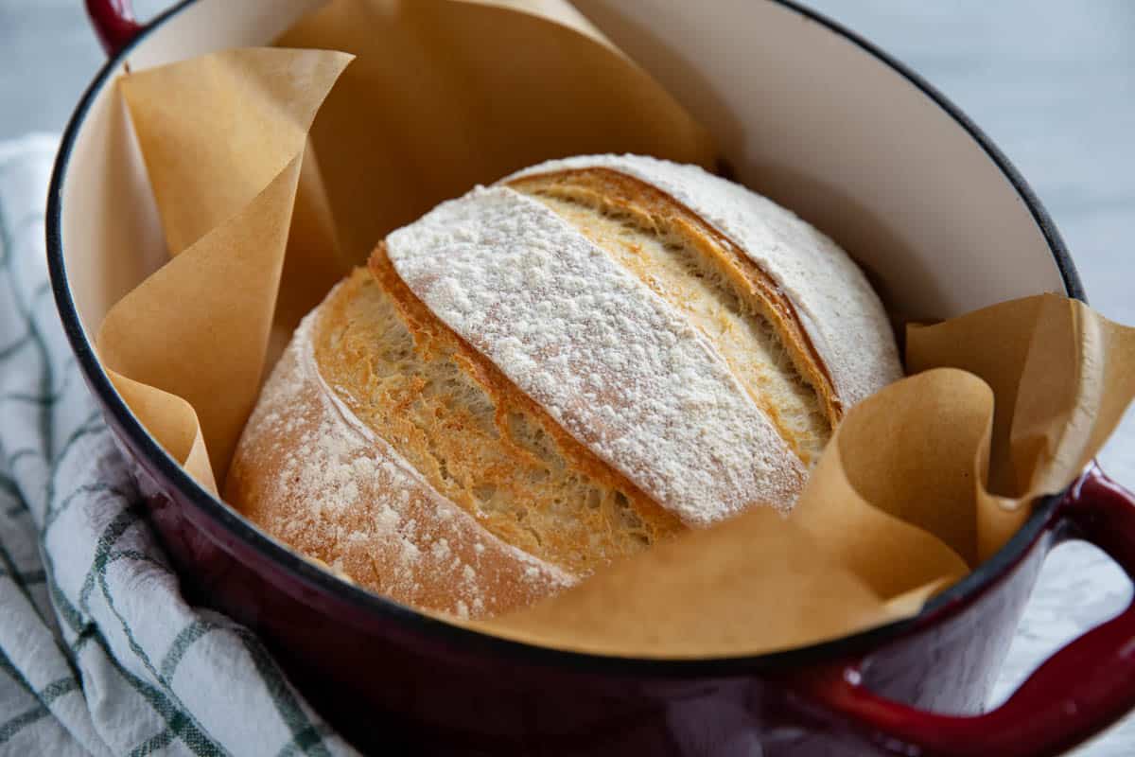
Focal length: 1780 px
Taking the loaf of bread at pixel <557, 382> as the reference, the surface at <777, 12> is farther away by 102 millimetres.
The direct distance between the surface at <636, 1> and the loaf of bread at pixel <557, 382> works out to 190 millimetres.
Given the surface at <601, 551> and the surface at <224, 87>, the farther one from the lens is the surface at <224, 87>.
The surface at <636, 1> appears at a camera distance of 631 millimetres.
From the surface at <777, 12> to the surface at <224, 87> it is 187 millimetres.
